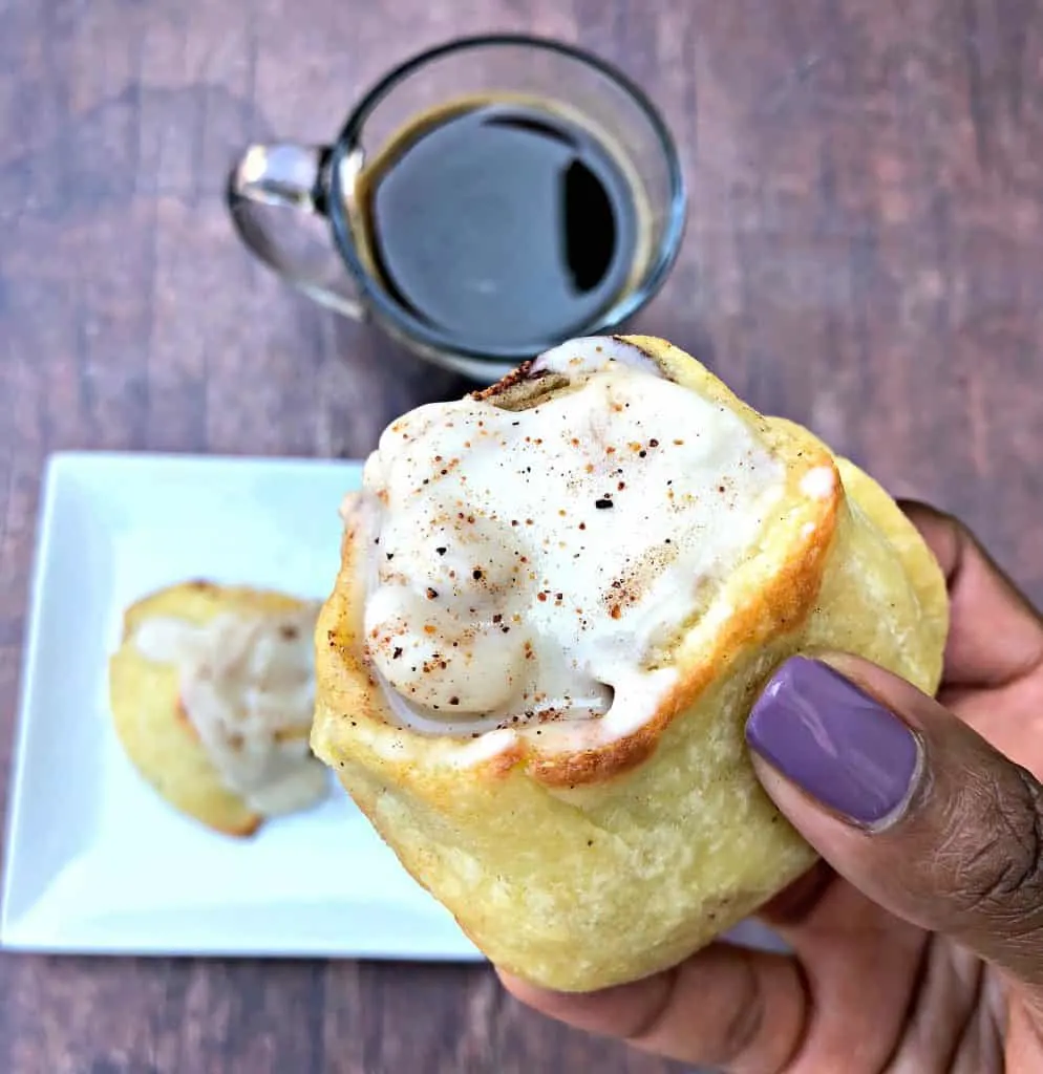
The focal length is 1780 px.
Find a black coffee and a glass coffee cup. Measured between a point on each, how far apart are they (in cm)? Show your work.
Black coffee: pixel (502, 226), depth ≈ 44.6 cm
Glass coffee cup: pixel (480, 203), depth ≈ 44.7 cm
Gap across the image ≈ 0.8 cm
Depth gap = 44.7 - 44.6 = 0.1 cm
Straight-line distance = √(gap across the image² + depth gap²) = √(0.8² + 0.1²) = 0.8 cm
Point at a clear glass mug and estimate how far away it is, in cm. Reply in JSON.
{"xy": [392, 115], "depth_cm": 44.9}
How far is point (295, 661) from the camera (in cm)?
44.4
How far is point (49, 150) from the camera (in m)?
0.483
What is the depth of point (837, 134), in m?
0.496
